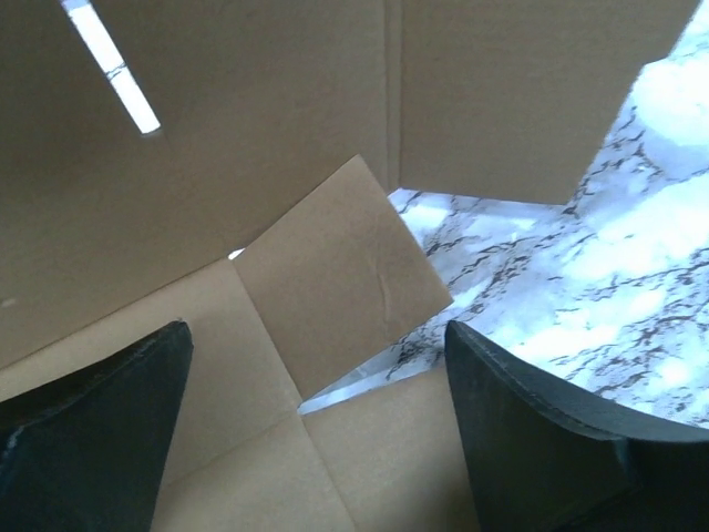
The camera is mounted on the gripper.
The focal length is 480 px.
1. Is pixel column 196, row 112 more distant from the camera than 6 cm? Write 1 for yes and 0 for no.
1
2. Find the distance between pixel column 591, row 308 and pixel column 462, row 510. Report lengths in cm. Digits only.
7.8
3. Is pixel column 591, row 308 at less than 9.6 cm from the camera? Write 1 for yes and 0 for no.
0
4. Pick the farther one: pixel column 399, row 259 or pixel column 480, row 344.
pixel column 399, row 259
5. What depth does the camera see pixel column 418, row 85 at, in cm? Digits only.
13.4
6. distance camera pixel column 401, row 69
Report lengths in cm. Digits only.
13.0
